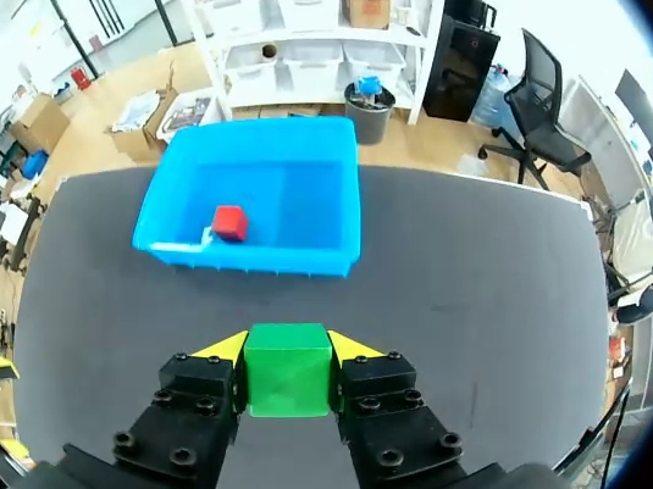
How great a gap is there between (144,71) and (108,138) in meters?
1.090

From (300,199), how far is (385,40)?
42.87 inches

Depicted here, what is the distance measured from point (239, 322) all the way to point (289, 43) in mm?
1362

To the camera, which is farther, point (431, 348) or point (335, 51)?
point (335, 51)

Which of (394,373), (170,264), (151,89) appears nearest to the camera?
(394,373)

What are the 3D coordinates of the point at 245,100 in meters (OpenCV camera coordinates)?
(-0.440, -0.825, 1.256)

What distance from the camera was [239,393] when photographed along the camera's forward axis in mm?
83

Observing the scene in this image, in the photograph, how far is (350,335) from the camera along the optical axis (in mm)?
245

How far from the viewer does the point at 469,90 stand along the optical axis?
1.159m

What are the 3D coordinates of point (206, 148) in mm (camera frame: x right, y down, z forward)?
(-153, -127, 294)

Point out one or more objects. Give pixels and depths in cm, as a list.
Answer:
- red cube (228,223): 25.9 cm
- green cube (287,371): 9.0 cm
- box (332,220): 29.2 cm

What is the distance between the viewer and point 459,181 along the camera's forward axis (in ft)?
1.049

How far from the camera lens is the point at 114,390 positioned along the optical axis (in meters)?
0.201

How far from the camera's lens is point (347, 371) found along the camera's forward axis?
0.080 metres

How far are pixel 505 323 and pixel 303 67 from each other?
4.311 feet

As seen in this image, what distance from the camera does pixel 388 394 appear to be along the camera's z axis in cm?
7.4

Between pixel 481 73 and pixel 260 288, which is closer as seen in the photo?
pixel 260 288

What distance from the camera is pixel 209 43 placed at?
863 mm
